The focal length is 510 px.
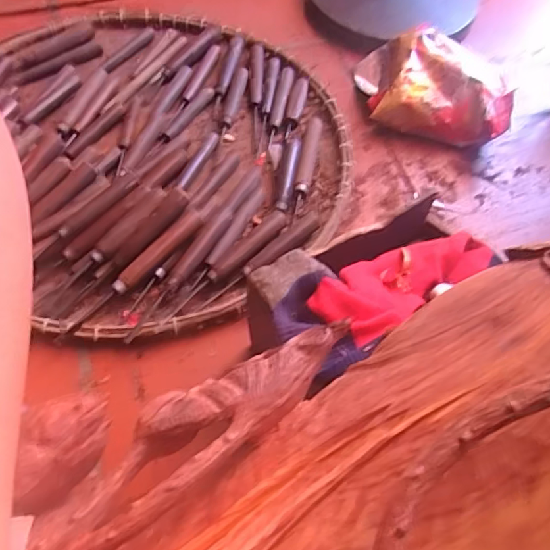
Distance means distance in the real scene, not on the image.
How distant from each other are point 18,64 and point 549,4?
84.1cm

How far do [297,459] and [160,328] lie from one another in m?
0.313

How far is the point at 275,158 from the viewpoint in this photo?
64.7 centimetres

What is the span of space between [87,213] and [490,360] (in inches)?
18.54

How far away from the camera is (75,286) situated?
536 mm

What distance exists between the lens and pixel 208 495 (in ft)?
0.749

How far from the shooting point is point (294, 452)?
0.730 ft

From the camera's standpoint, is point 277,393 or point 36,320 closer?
point 277,393

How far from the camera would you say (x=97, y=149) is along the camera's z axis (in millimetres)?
630

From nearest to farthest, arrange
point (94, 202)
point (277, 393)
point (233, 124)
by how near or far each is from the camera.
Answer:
point (277, 393) < point (94, 202) < point (233, 124)

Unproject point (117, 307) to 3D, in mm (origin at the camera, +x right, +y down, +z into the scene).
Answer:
(-165, 34, 538)

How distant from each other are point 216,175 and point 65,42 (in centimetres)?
33.4

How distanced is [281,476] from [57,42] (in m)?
0.735

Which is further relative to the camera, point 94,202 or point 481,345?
point 94,202

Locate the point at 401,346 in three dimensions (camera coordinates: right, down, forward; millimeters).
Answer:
(59, 33, 240)

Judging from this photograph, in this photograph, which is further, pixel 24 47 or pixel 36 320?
pixel 24 47

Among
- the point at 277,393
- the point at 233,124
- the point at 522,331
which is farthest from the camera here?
the point at 233,124

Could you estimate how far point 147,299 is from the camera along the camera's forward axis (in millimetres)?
543

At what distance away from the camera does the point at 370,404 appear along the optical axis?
0.221 metres

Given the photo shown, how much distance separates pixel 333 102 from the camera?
68.7 cm

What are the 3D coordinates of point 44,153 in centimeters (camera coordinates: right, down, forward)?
(-27.6, -14.6, 61.7)

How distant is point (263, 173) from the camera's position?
0.638m

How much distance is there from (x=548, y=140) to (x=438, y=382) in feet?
2.011
